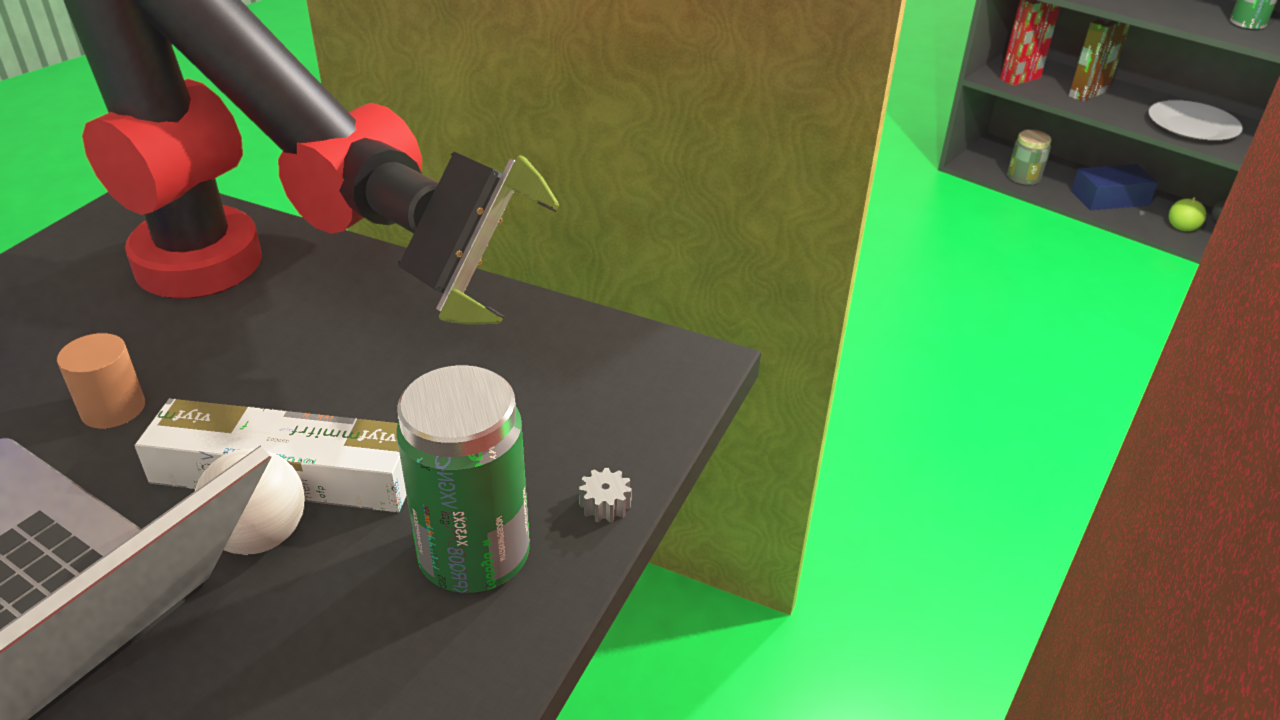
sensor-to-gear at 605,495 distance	70.1 cm
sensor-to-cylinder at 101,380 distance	74.1 cm
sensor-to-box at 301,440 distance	70.6 cm
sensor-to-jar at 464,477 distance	58.7 cm
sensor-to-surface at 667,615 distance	148.3 cm
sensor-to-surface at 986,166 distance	251.3 cm
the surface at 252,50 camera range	80.5 cm
